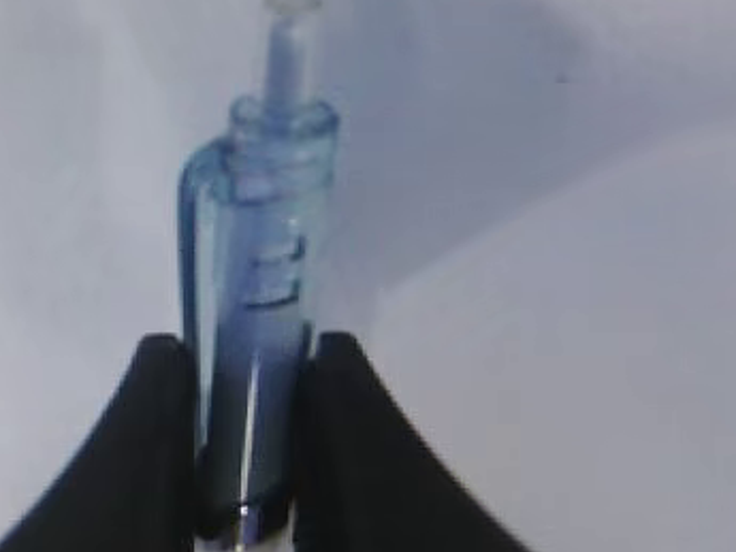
What depth does the camera see the blue-and-white pen @ (263, 235) at in mm? A rough figure will do.
103
Please report the distance between the lens and pixel (568, 318). [mm] A rough figure will do.
148
Does pixel (257, 41) appear closer to the camera than pixel (425, 420) in this picture? (yes/no)
Yes.
Say whether pixel (135, 82) is located less than 60 mm from the camera that shot this. (yes/no)
No.
Can you tell how far pixel (513, 120) is from the camera in mm? A rough figure will do.
132
